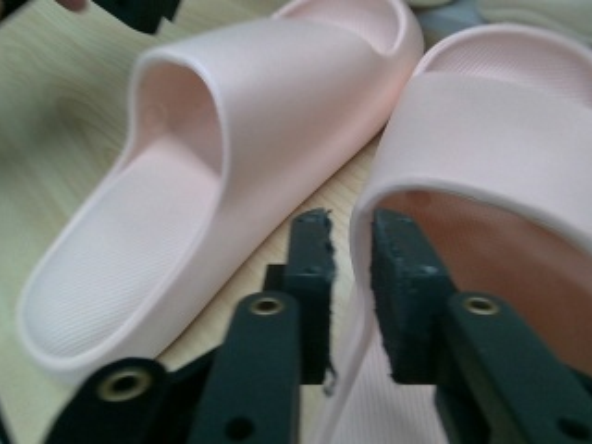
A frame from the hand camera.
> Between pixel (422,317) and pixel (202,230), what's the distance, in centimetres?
12.2 centimetres
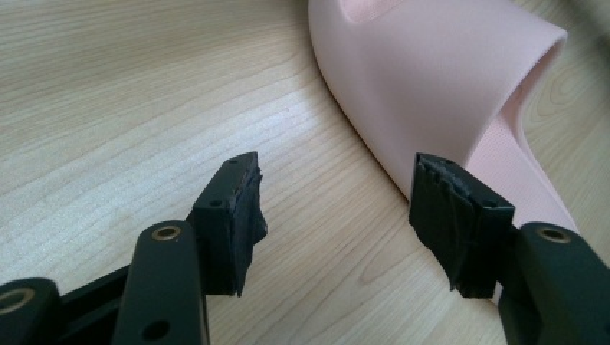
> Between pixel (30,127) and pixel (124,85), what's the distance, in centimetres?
4.0 centimetres
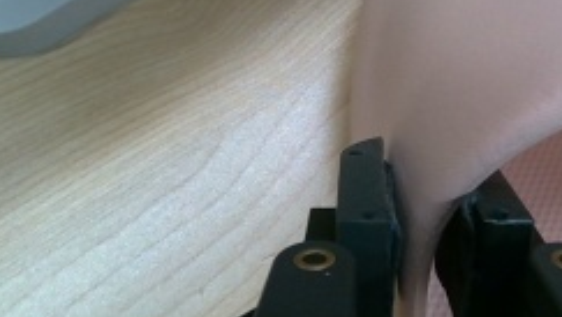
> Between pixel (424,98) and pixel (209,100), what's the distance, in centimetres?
7.9 centimetres
